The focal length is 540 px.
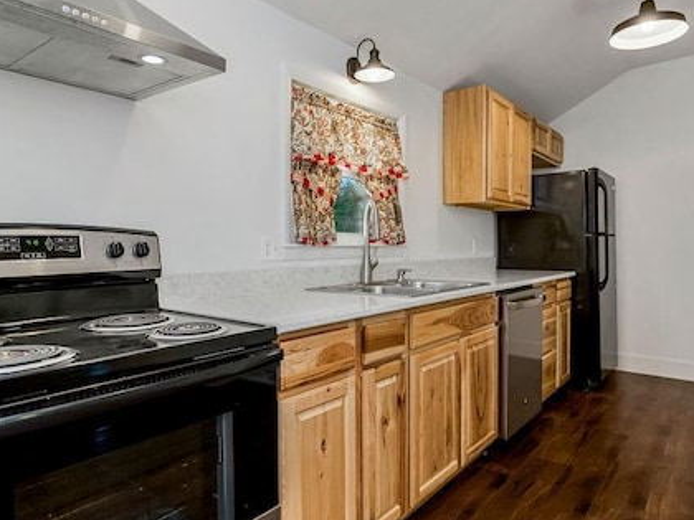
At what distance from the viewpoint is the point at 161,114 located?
6.25 feet

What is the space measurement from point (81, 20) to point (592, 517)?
249 centimetres

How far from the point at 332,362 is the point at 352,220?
1303 millimetres

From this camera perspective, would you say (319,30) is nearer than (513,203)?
Yes

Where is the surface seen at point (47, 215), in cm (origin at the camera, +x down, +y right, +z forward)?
(-14, -91, 160)

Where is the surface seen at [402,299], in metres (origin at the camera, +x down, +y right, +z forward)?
(0.15, 0.21, 2.07)

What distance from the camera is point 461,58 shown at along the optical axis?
329 centimetres

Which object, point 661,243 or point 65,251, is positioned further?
point 661,243

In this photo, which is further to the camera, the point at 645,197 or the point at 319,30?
the point at 645,197

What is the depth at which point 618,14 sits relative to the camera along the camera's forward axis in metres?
3.35

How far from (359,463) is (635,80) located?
418cm

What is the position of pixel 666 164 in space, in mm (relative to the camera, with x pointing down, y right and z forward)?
(-786, 2589, 4451)

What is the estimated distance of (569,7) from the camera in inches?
125

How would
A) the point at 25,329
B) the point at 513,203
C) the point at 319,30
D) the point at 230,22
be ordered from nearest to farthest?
the point at 25,329 < the point at 230,22 < the point at 319,30 < the point at 513,203

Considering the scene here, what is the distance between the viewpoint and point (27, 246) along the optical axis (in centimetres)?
148

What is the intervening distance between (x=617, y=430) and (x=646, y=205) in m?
2.14

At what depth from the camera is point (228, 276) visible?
2144 mm

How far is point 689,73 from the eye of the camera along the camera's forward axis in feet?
14.2

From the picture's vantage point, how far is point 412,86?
10.9 feet

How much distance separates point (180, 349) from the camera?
1.19 metres

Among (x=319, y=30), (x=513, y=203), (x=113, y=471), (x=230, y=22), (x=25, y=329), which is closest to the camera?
(x=113, y=471)

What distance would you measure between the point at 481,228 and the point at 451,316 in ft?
6.55

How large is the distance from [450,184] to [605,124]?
1.96 metres
